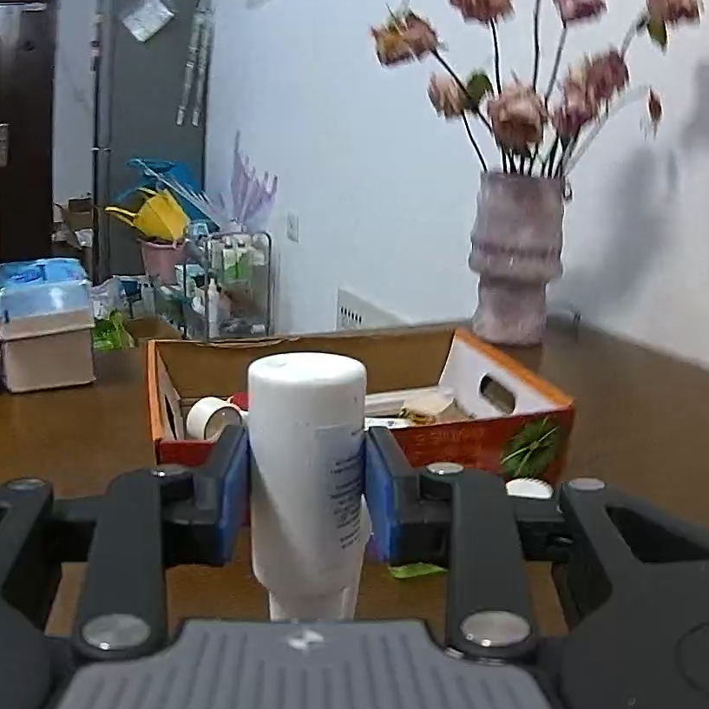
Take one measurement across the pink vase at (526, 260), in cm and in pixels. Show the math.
Physical span ≈ 12.9 cm
Edge pixels: (470, 255), (561, 264)
Apparent span = √((561 − 470)² + (264 − 255)²) = 91 px
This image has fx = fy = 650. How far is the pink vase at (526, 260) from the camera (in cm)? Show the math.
Distance = focal length × physical span ÷ apparent span = 650 × 12.9 ÷ 91 = 92.1 cm
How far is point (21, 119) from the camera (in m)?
4.379
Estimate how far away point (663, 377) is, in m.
0.746
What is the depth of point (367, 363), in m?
0.674
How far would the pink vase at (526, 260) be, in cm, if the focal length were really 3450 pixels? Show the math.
Distance = focal length × physical span ÷ apparent span = 3450 × 12.9 ÷ 91 = 489.1 cm
